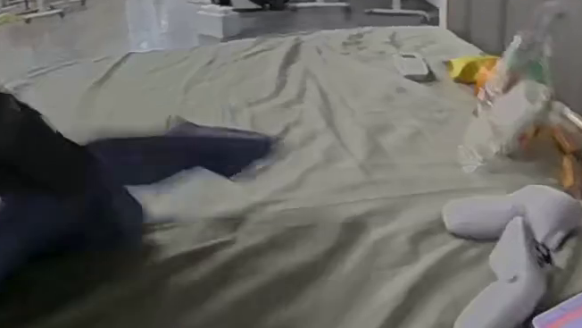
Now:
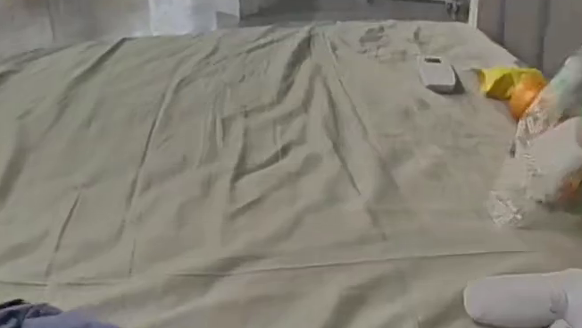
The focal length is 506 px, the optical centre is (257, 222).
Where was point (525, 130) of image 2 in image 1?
[484, 94]
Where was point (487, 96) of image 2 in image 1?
[456, 81]
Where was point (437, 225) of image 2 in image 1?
[418, 173]
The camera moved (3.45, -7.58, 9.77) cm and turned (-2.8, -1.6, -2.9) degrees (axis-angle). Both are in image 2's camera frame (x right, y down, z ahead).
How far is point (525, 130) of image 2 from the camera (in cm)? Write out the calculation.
Same point in image 1: (484, 94)
Lens distortion: too large to triangulate
Depth by eye ≈ 44.4 cm
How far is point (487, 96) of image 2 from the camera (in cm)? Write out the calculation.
Same point in image 1: (456, 81)
Lens distortion: too large to triangulate
Depth by eye ≈ 67.5 cm
